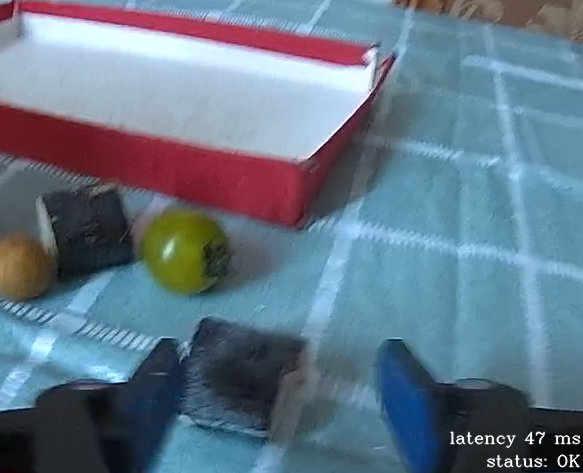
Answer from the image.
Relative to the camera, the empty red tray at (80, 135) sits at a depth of 11.8 in.
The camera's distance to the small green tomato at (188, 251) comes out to 9.4 in.
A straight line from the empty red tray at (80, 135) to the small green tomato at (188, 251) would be 4.1 in long.
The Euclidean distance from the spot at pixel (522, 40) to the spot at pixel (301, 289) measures 19.8 in.
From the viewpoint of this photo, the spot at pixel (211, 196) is 11.6 in away.
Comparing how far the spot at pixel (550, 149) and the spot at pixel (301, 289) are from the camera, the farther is the spot at pixel (550, 149).
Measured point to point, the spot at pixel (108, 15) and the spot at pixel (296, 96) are 6.9 in apart.
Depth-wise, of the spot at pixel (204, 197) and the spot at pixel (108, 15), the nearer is the spot at pixel (204, 197).
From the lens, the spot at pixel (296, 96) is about 16.8 in away.
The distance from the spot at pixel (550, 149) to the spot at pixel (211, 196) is 9.7 in.
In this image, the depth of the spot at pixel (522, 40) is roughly 25.3 in.
